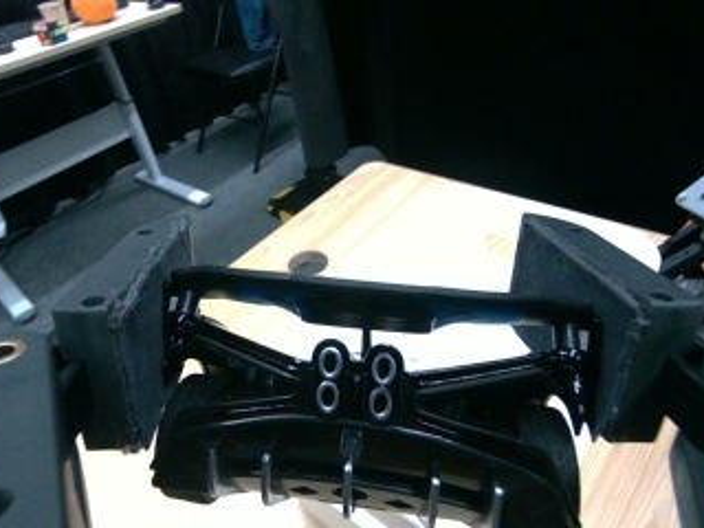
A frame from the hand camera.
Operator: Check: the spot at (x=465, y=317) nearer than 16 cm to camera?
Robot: Yes
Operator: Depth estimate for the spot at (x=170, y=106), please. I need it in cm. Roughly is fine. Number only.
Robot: 240
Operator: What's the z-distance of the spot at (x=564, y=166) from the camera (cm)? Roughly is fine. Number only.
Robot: 119
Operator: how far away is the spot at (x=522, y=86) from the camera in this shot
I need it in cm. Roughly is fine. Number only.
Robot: 119
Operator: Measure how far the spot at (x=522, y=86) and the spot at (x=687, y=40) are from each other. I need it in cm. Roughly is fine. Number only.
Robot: 35
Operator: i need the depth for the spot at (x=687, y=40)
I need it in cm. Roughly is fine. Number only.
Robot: 91
